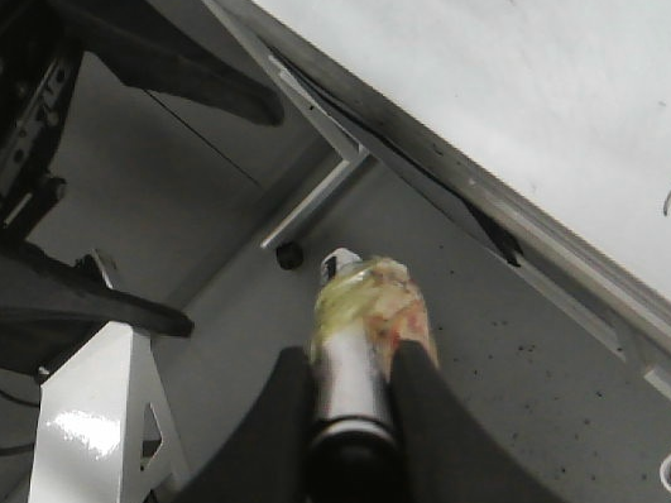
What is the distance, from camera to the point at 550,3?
23.9cm

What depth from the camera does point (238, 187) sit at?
1387mm

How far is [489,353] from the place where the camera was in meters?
1.17

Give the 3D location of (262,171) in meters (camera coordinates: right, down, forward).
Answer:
(-0.165, -0.181, 1.389)

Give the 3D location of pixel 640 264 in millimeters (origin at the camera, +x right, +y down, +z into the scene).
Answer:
(120, 5, 243)

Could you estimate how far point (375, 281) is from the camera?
13.7 centimetres

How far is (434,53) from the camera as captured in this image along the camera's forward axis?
303 mm

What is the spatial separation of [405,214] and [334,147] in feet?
0.72

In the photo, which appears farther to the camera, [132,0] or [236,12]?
[236,12]

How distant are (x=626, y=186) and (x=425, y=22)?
128mm

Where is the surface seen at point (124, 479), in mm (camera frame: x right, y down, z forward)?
(-160, 172, 484)

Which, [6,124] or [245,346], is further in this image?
[245,346]

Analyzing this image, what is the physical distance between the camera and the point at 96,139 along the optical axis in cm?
113.7

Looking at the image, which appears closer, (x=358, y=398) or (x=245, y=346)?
(x=358, y=398)

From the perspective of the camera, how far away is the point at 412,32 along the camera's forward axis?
12.26 inches

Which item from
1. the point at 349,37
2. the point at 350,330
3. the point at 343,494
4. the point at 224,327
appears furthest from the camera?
the point at 224,327

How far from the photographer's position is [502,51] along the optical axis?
0.27m

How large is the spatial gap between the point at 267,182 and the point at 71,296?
49.87 inches

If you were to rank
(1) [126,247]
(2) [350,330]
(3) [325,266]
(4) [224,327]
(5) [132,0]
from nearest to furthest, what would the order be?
1. (2) [350,330]
2. (3) [325,266]
3. (5) [132,0]
4. (1) [126,247]
5. (4) [224,327]

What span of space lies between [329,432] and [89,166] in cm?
119.1

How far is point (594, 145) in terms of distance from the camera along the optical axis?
24.3cm

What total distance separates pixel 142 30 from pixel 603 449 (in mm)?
1023

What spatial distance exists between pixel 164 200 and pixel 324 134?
36.6 centimetres
